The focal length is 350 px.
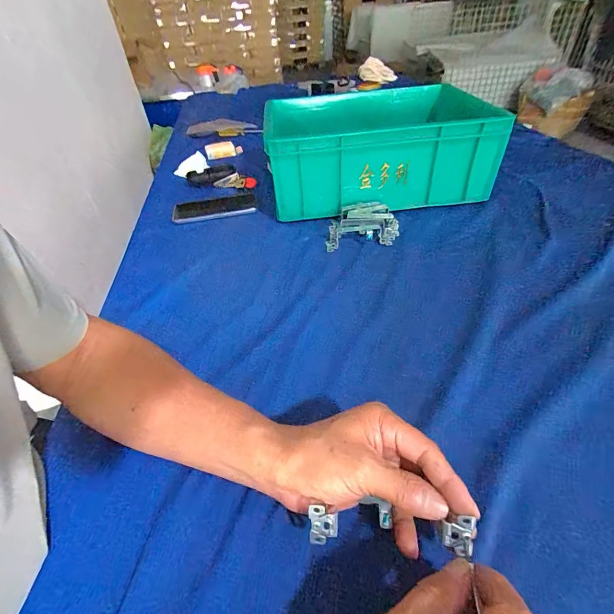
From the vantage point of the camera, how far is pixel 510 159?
2.872 feet

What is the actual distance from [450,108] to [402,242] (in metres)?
0.371

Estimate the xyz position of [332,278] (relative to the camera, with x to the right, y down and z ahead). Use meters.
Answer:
(0.046, -0.050, 0.614)

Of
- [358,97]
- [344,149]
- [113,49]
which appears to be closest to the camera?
[344,149]

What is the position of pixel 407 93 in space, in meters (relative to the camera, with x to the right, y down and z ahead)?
(0.222, -0.472, 0.764)

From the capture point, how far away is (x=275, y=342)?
2.126 ft

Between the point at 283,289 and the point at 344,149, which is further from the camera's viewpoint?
the point at 283,289

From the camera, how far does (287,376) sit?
0.636 m

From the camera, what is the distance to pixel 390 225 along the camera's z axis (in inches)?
22.36

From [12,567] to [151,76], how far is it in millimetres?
2348

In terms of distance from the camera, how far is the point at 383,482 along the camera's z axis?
0.744ft

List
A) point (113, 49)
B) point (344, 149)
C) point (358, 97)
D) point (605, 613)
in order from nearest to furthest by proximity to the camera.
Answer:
point (605, 613), point (344, 149), point (358, 97), point (113, 49)

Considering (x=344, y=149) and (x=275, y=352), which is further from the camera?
(x=275, y=352)

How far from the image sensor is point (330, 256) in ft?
1.960

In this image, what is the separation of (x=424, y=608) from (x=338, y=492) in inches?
2.78

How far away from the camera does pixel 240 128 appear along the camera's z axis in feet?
3.502

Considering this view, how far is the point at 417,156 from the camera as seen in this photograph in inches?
22.87

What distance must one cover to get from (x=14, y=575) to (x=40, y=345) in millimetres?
159

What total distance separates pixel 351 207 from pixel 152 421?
0.462 metres

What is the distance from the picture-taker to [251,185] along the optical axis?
0.780 metres

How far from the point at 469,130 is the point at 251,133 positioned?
0.699 metres

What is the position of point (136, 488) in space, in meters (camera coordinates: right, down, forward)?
(-0.159, 0.169, 0.322)

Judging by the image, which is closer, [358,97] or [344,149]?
[344,149]
